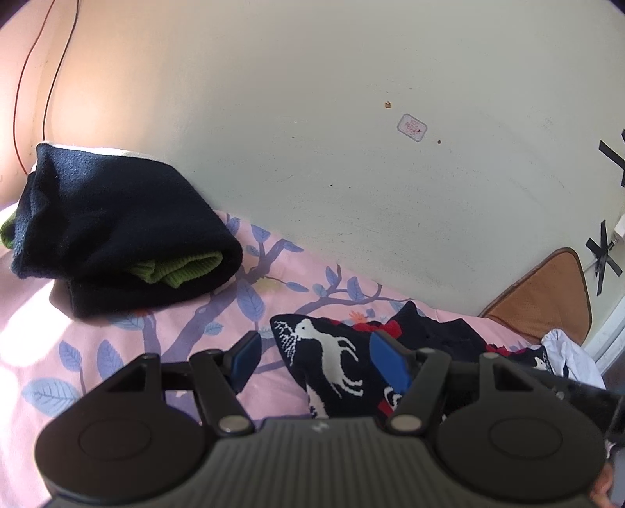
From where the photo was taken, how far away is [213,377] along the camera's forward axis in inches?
3.17

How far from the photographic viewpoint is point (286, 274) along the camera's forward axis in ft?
1.088

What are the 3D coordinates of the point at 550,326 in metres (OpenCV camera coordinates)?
(0.465, 0.118, 0.445)

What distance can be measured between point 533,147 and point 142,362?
0.464 m

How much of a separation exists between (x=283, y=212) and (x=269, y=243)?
43 mm

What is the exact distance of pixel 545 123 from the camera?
0.279 meters

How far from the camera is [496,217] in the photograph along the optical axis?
14.01 inches

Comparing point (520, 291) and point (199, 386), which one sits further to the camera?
point (520, 291)

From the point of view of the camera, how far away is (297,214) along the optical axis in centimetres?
36.2

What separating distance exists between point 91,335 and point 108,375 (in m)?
0.035

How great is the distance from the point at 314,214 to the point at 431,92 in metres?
0.213

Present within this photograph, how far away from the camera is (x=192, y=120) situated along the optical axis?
29.5 centimetres

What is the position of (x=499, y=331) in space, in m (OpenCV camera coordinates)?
(0.297, 0.105, 0.412)

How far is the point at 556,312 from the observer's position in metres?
0.430

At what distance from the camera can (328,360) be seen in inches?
8.06

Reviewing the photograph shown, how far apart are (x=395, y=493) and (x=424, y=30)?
38.6cm

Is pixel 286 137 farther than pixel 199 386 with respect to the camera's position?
Yes

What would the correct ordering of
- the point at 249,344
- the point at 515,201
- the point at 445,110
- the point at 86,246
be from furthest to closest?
the point at 515,201 > the point at 445,110 > the point at 86,246 > the point at 249,344

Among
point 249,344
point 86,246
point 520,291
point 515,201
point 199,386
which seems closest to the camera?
point 199,386

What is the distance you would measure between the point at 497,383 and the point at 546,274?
460 millimetres

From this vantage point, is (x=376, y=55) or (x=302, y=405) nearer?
(x=302, y=405)

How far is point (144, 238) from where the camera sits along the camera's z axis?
0.194m

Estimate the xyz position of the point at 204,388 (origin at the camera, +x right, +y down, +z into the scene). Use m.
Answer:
(-0.033, 0.034, 0.074)
